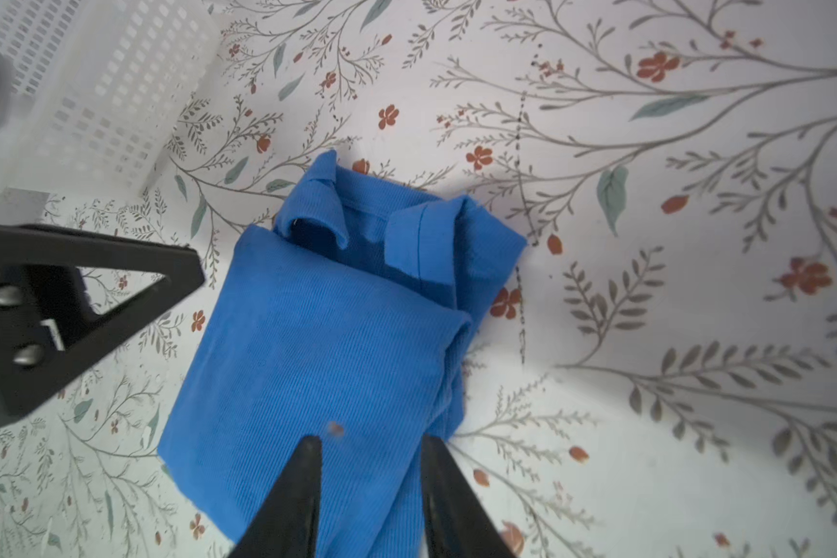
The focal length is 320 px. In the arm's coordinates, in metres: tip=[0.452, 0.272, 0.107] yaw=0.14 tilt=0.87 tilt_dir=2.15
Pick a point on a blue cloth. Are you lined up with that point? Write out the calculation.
Blue cloth: pixel (353, 303)
Where the gripper would land, going straight down: (429, 426)
Gap right in the image ≈ -0.035 m
Gap up in the image ≈ 0.055 m
Image right, in the arm's axes = (cos(yaw), sin(yaw)) = (cos(0.14), sin(0.14)) = (0.990, 0.140)
Image up, in the arm's axes = (-sin(yaw), cos(yaw)) = (-0.140, 0.990)
Move = gap right · image right + gap up · image up = -0.035 · (0.990, 0.140) + 0.055 · (-0.140, 0.990) = (-0.042, 0.050) m
Target = tip + move = (0.452, 0.272) + (-0.042, 0.050) = (0.410, 0.322) m
Distance to move = √((-0.042)² + 0.050²) = 0.065 m
Lined up (within 0.02 m)? 0.065 ≥ 0.02, so no
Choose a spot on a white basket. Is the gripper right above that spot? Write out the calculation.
White basket: pixel (111, 53)
Where the gripper would land, going straight down: (429, 426)
Gap right in the image ≈ -0.236 m
Gap up in the image ≈ 0.260 m
Image right, in the arm's axes = (cos(yaw), sin(yaw)) = (cos(0.14), sin(0.14)) = (0.990, 0.140)
Image up, in the arm's axes = (-sin(yaw), cos(yaw)) = (-0.140, 0.990)
Move = gap right · image right + gap up · image up = -0.236 · (0.990, 0.140) + 0.260 · (-0.140, 0.990) = (-0.270, 0.224) m
Target = tip + move = (0.452, 0.272) + (-0.270, 0.224) = (0.182, 0.496) m
Distance to move = √((-0.270)² + 0.224²) = 0.351 m
Lined up (within 0.02 m)? 0.351 ≥ 0.02, so no
